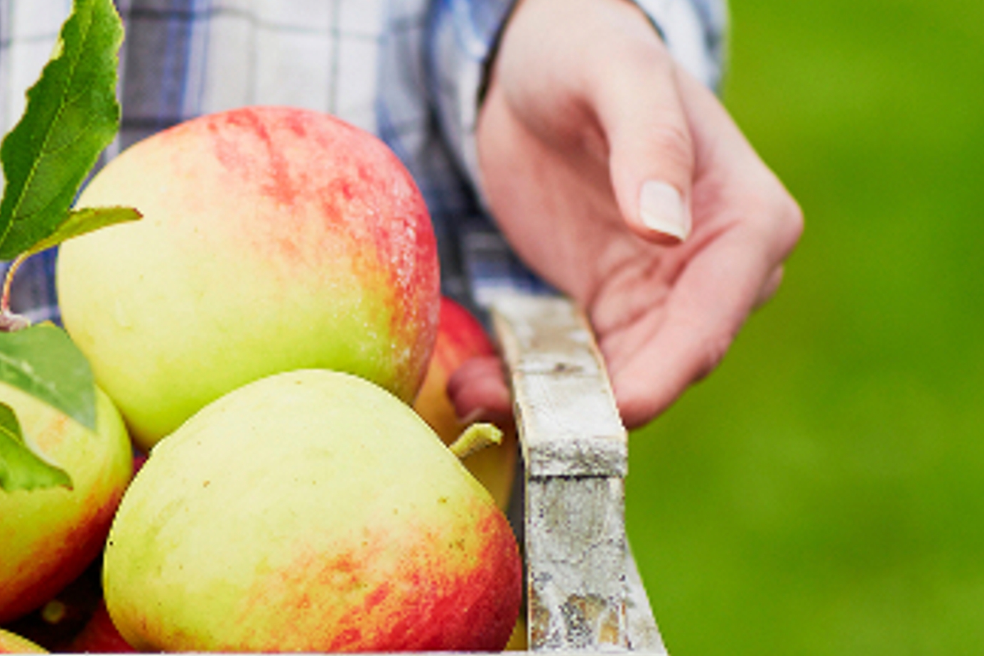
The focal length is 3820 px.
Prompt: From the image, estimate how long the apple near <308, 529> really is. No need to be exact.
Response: 8 cm

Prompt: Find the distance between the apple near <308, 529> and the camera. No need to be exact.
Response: 79 cm

